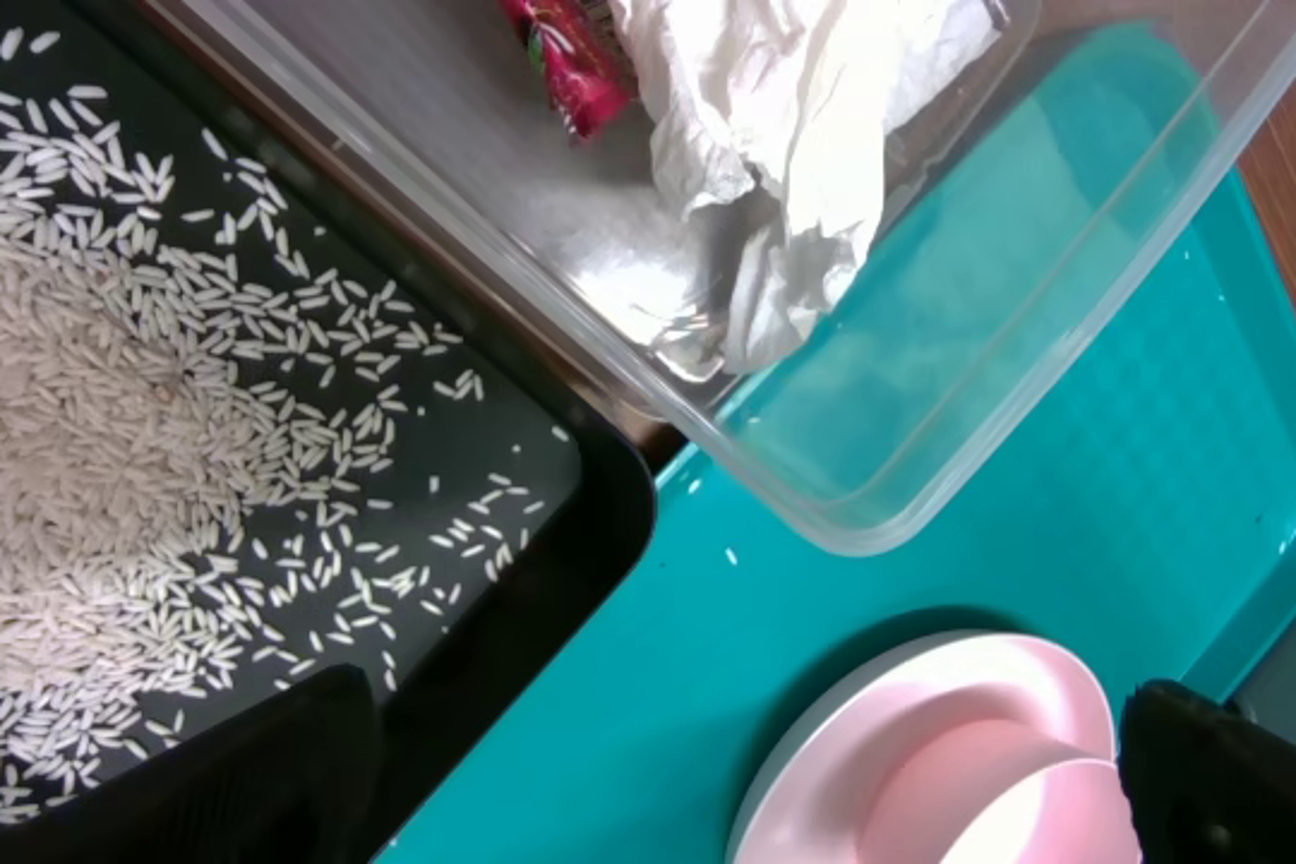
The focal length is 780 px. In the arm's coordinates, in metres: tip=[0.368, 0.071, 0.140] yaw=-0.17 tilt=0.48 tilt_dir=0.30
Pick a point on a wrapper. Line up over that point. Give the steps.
Wrapper: at (560, 56)
Going straight down, the gripper lands at: (532, 433)
Offset right in the image ≈ 0.002 m
Offset up in the image ≈ 0.091 m
Image right, in the arm's axes = (cos(yaw), sin(yaw)) = (cos(-0.17), sin(-0.17)) = (0.986, -0.169)
Image up, in the arm's axes = (-sin(yaw), cos(yaw)) = (0.169, 0.986)
Move = offset right * image right + offset up * image up = 0.002 * (0.986, -0.169) + 0.091 * (0.169, 0.986) = (0.017, 0.089) m
New position = tip + move = (0.368, 0.071) + (0.017, 0.089) = (0.385, 0.160) m
Length of the move = sqrt(0.017^2 + 0.089^2) = 0.091 m
Lined up before the move (within 0.02 m)? 0.091 >= 0.02, so no
